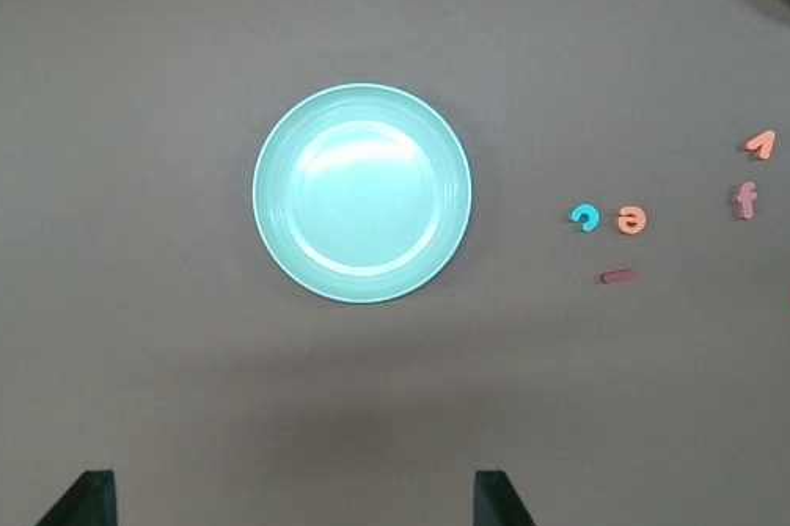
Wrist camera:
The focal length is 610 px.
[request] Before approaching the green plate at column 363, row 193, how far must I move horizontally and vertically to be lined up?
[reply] Right 3.6 centimetres; up 8.2 centimetres
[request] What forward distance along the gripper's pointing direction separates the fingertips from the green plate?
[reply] Roughly 41.1 centimetres
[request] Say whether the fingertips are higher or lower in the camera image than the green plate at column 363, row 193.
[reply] Lower
